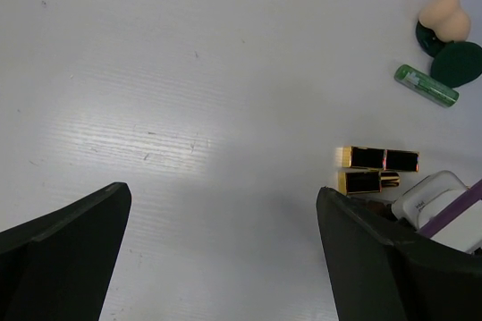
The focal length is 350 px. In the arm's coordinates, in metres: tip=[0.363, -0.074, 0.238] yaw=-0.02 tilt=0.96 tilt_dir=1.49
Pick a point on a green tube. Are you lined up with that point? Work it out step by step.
Green tube: at (409, 76)
Spot straight below the gripper: (212, 184)
Offset right in the image ≈ 0.207 m
Offset up in the image ≈ 0.116 m
Image right, in the arm's axes = (cos(yaw), sin(yaw)) = (cos(-0.02), sin(-0.02)) = (1.000, -0.020)
Image up, in the arm's axes = (-sin(yaw), cos(yaw)) = (0.020, 1.000)
Move = offset right × image right + offset up × image up = 0.207 × (1.000, -0.020) + 0.116 × (0.020, 1.000) = (0.209, 0.112) m
Goal = tip + move = (0.363, -0.074) + (0.209, 0.112) = (0.572, 0.038) m
Length of the move = √(0.209² + 0.112²) = 0.237 m
Lined up (within 0.02 m)? 0.237 ≥ 0.02, so no
